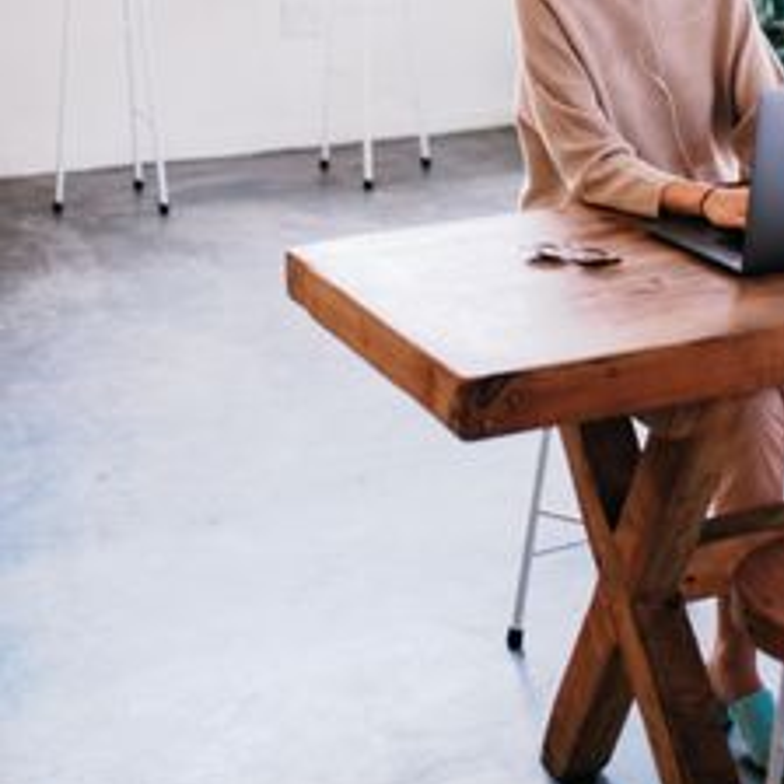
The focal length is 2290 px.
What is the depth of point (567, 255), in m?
2.67
